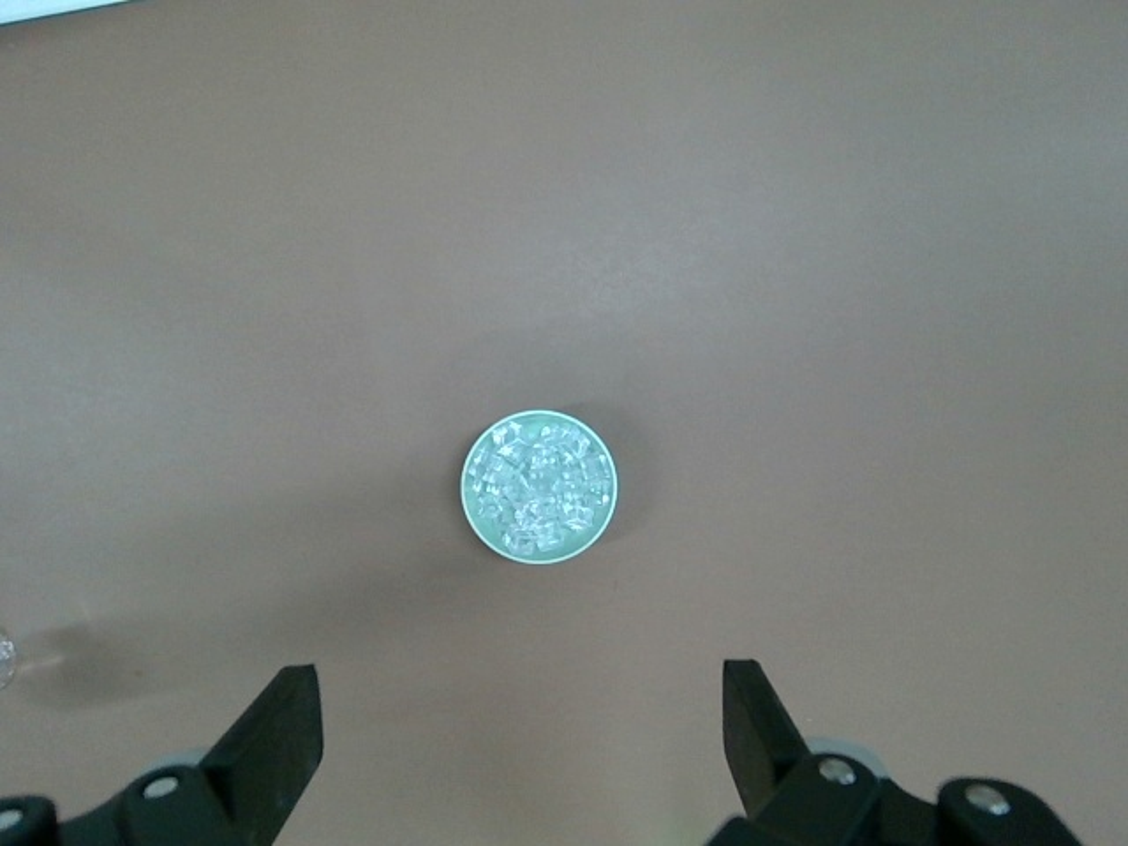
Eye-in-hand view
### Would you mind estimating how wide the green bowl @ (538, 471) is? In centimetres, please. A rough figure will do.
14 cm

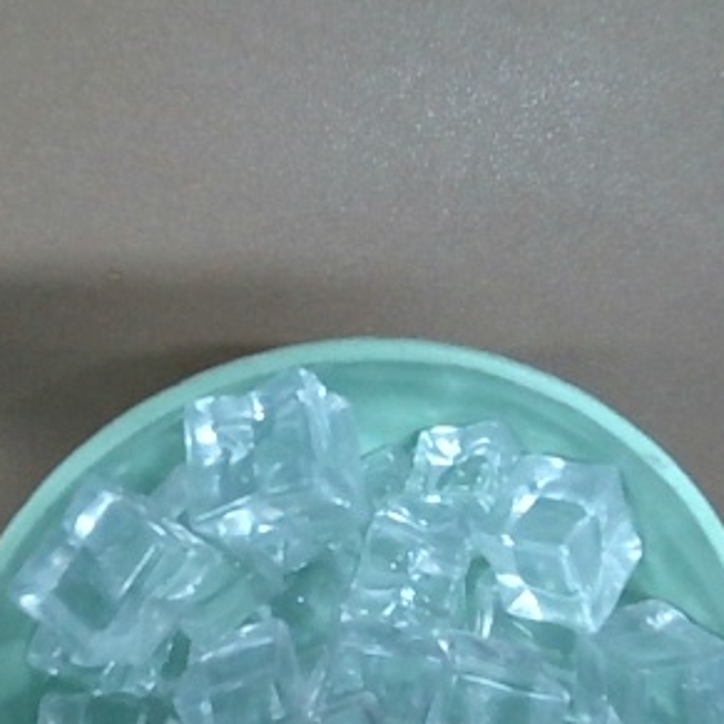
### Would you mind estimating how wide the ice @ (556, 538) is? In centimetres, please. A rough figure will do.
3 cm

